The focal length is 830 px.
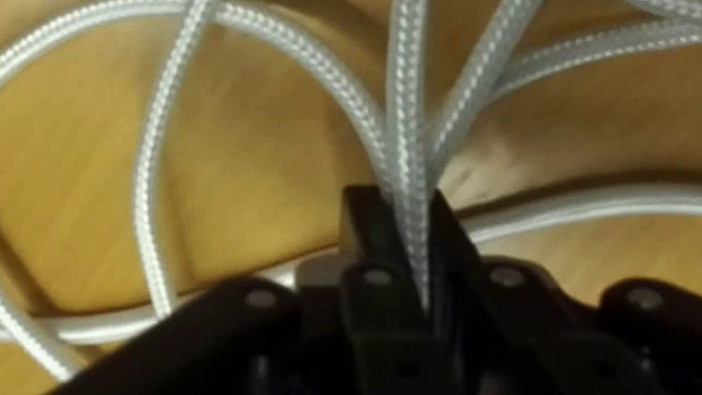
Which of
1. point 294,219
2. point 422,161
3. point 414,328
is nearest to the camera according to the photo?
point 414,328

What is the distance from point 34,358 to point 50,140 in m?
0.06

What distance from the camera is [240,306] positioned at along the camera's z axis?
0.386 feet

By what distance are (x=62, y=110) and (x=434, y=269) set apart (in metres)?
0.10

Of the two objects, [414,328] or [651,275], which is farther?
[651,275]

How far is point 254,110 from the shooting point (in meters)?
0.19

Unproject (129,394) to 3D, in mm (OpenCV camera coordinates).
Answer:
(-26, 23, 98)

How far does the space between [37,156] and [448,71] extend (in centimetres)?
10.0

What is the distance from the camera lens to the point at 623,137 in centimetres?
18.6

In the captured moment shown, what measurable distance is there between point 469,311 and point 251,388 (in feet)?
0.12

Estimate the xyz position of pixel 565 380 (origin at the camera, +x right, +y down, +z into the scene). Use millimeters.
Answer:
(24, 21, 102)

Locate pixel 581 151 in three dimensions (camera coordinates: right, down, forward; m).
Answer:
(0.049, -0.010, 0.188)

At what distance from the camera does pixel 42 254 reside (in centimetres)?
20.6

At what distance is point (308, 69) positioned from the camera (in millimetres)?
178

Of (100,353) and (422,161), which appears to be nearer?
(422,161)

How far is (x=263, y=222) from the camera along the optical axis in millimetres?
198

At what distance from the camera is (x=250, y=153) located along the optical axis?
0.19 meters

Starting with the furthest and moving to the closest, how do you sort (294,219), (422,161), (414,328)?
1. (294,219)
2. (422,161)
3. (414,328)

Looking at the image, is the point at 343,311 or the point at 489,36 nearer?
the point at 343,311

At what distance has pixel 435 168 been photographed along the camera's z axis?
168mm

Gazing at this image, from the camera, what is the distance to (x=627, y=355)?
0.354ft

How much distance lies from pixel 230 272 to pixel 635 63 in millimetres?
103

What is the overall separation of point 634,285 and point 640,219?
0.07 metres
